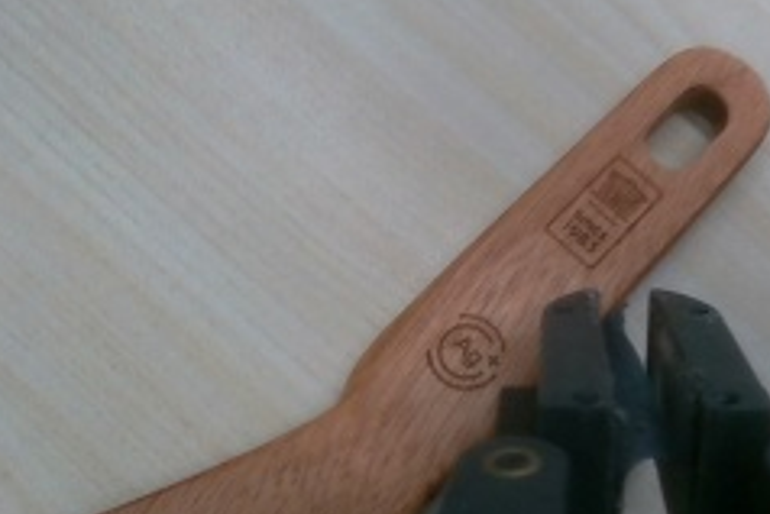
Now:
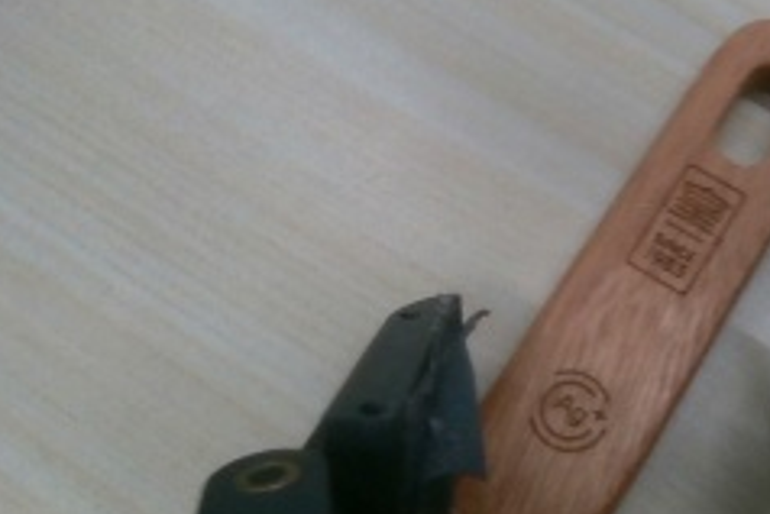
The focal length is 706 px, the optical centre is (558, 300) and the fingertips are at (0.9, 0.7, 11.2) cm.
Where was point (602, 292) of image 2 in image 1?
[517, 252]
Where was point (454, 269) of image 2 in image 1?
[383, 209]
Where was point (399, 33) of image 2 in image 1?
out of view
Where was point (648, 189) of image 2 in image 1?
[577, 170]
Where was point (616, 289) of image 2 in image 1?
[530, 251]
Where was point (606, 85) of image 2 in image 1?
[556, 73]
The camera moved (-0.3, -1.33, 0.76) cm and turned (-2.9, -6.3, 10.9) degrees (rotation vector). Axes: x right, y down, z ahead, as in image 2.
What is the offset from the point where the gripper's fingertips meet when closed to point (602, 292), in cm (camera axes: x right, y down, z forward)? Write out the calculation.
Match in image 1: (517, 252)
Lens distortion: small
With the camera's turn undone = (517, 252) rotated by (2.9, 6.3, -10.9) degrees = (582, 217)
Disparity in y = 217 − 292 = -75 px
Pixels from centre = 217 − 300 = -83 px
Depth = (focal length × move down − pixels from centre × move ahead) / disparity = (706 × (-1.33) − (-83) × 0.76) / (-75) = (-938.98 − (-63.08)) / (-75) = -875.9 / (-75) = 11.7 cm
Right of the camera = (x − centre x) × depth / focal length = (602 − 558) × 11.7 / 706 = 0.7 cm
Down from the camera = (y − centre y) × depth / focal length = (292 − 300) × 11.7 / 706 = -0.1 cm
Offset = (right, down, depth) − fingertips = (0.7, -0.1, 11.7) − (0.9, 0.7, 11.2) = (-0.2, -0.8, 0.5) cm
Between the fingers? maybe
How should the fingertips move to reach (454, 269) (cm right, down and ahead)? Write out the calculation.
Match in image 1: (383, 209)
Lens distortion: small
With the camera's turn undone = (383, 209) rotated by (2.9, 6.3, -10.9) degrees = (445, 202)
Disparity in y = 202 − 269 = -67 px
Pixels from centre = 202 − 300 = -98 px
Depth = (focal length × move down − pixels from centre × move ahead) / disparity = (706 × (-1.33) − (-98) × 0.76) / (-67) = (-938.98 − (-74.48)) / (-67) = -864.5 / (-67) = 12.9 cm
Right of the camera = (x − centre x) × depth / focal length = (454 − 558) × 12.9 / 706 = -1.9 cm
Down from the camera = (y − centre y) × depth / focal length = (269 − 300) × 12.9 / 706 = -0.6 cm
Offset = (right, down, depth) − fingertips = (-1.9, -0.6, 12.9) − (0.9, 0.7, 11.2) = (-2.8, -1.3, 1.7) cm
Between the fingers? no
